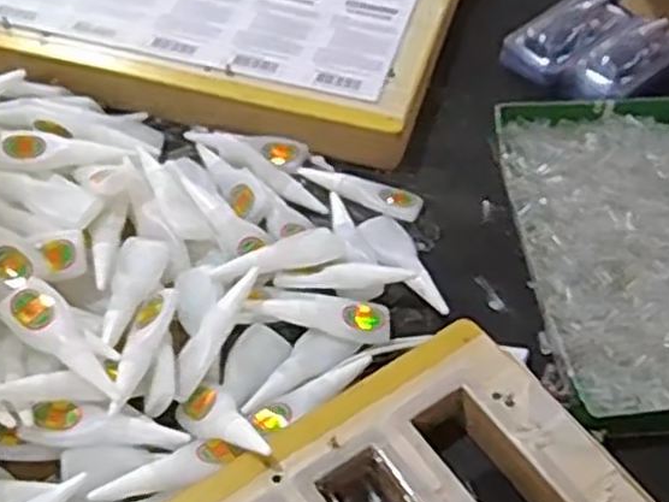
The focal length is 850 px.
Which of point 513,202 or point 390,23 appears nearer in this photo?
point 513,202

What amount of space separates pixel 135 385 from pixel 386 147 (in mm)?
246

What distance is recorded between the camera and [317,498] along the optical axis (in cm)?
41.9

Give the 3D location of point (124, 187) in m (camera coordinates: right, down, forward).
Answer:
(-0.132, -0.039, 0.551)

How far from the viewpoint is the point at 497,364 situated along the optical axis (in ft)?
1.53

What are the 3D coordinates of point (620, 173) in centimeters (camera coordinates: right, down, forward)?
(20.2, -5.4, 59.8)

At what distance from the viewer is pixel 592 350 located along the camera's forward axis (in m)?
0.50

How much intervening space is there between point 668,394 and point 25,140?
43.1cm

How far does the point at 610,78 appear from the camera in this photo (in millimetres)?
638

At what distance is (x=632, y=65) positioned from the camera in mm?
670

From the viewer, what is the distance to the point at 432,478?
1.402 feet

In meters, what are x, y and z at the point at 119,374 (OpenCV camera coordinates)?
(-0.116, 0.068, 0.464)

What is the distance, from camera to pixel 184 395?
0.47 meters

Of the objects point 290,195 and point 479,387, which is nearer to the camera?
point 479,387

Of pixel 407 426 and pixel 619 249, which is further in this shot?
pixel 619 249

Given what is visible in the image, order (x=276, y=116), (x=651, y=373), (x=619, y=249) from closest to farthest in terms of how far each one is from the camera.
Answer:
(x=651, y=373) → (x=619, y=249) → (x=276, y=116)

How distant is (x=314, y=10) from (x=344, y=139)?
12.5 centimetres

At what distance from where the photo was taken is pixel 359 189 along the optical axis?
1.922 feet

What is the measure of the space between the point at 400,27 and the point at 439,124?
80 mm

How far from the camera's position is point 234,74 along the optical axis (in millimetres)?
619

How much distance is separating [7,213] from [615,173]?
15.71 inches

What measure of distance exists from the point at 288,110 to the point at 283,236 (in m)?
0.10

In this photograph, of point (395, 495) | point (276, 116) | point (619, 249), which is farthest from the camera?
point (276, 116)
